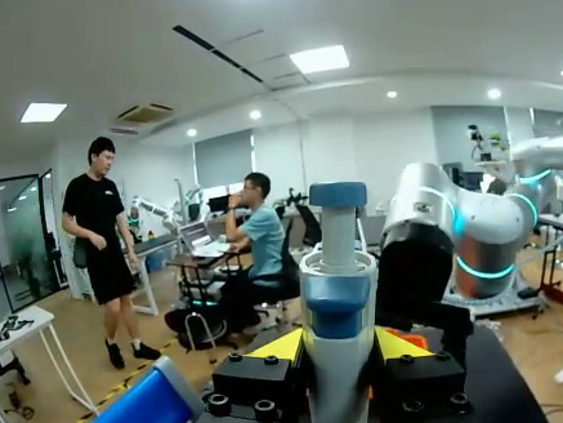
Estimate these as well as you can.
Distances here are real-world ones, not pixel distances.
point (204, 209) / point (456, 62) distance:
368 cm.
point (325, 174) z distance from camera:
521 cm.
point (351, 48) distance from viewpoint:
255 cm.
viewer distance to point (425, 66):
285 cm.
